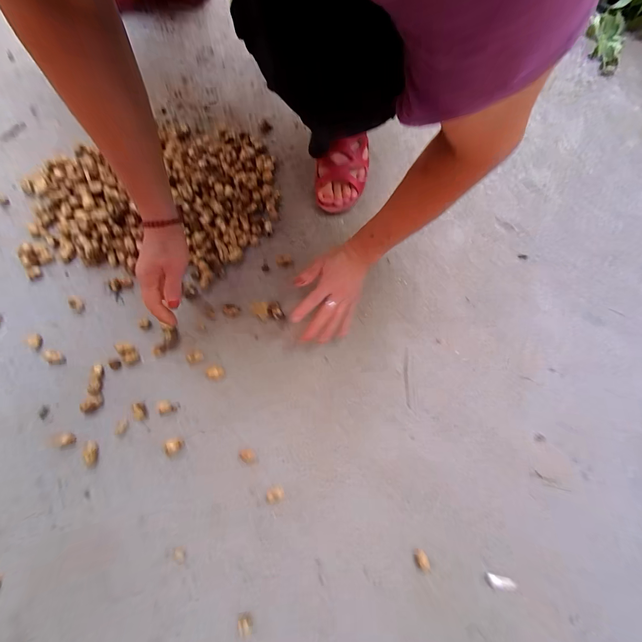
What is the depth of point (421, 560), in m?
0.402
